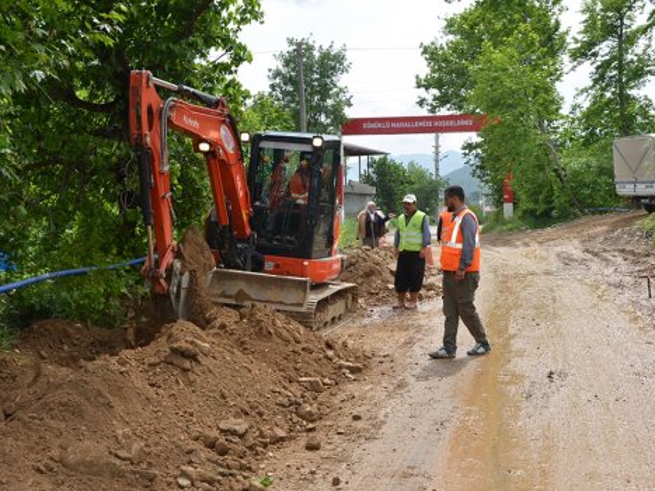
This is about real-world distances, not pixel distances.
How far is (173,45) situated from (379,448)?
5.79m

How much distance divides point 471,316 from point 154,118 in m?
3.90

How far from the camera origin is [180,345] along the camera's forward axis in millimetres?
6806

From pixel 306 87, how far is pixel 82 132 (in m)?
27.8

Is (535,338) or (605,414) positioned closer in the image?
(605,414)

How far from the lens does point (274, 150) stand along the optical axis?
11.2 metres

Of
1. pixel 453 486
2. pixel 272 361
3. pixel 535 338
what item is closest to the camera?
pixel 453 486

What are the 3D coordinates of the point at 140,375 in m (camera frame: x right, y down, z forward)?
(-1.44, 1.00, 6.32)

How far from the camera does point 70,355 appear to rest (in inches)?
303

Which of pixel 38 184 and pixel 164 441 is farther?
pixel 38 184

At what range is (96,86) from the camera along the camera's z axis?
31.9 feet

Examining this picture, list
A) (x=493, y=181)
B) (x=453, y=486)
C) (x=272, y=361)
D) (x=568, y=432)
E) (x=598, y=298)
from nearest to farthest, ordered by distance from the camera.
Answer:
(x=453, y=486), (x=568, y=432), (x=272, y=361), (x=598, y=298), (x=493, y=181)

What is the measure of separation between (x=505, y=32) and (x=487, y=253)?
72.1ft

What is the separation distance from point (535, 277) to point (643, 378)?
28.1 ft

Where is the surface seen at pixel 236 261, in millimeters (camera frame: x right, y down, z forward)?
(-1189, 211, 10654)

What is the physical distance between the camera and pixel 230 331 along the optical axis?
26.8 feet

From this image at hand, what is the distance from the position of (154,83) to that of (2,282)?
8.90ft

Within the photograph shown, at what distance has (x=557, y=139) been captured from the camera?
36.8m

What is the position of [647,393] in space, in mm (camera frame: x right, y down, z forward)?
(2730, 1263, 6913)

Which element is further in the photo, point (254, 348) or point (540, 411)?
point (254, 348)

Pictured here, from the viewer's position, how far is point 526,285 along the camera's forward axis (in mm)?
14607

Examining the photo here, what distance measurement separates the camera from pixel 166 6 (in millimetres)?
9791

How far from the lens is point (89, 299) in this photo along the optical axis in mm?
8683
